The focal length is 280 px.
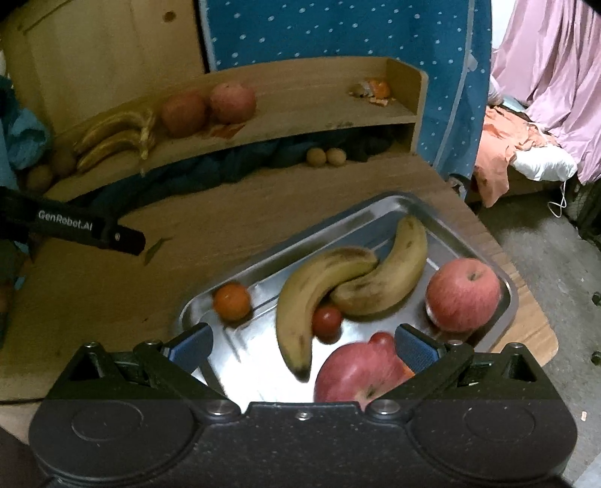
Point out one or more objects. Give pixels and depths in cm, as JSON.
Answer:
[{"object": "wooden table", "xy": [113, 300], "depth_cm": 26.1}, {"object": "small red tomato", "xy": [327, 319], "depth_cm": 22.1}, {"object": "larger red apple", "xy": [359, 374], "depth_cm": 16.1}, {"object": "small orange fruit", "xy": [232, 306], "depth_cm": 23.0}, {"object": "metal tray", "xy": [379, 205], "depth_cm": 31.3}]

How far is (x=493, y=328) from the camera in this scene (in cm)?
20.3

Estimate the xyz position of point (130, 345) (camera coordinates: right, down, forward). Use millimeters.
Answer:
(-169, 85, 228)

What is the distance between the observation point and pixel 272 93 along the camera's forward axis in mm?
379

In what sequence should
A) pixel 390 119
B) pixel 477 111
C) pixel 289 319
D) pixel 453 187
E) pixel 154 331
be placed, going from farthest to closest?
pixel 453 187 > pixel 477 111 > pixel 390 119 > pixel 154 331 > pixel 289 319

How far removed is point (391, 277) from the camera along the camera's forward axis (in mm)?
228

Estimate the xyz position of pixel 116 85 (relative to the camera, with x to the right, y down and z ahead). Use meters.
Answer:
(-0.291, -0.271, 0.301)

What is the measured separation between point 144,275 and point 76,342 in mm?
118

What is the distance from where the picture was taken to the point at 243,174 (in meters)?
0.372

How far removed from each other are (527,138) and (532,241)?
580 mm

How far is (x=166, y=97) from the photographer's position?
32.9cm

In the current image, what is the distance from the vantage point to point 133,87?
31.6 cm

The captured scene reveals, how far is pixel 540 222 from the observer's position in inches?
49.39

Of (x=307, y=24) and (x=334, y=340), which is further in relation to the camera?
(x=307, y=24)

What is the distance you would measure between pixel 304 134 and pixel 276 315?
26.2 centimetres

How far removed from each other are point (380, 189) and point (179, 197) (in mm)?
275

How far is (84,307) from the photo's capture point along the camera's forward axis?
0.255m

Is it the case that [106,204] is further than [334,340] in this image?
Yes
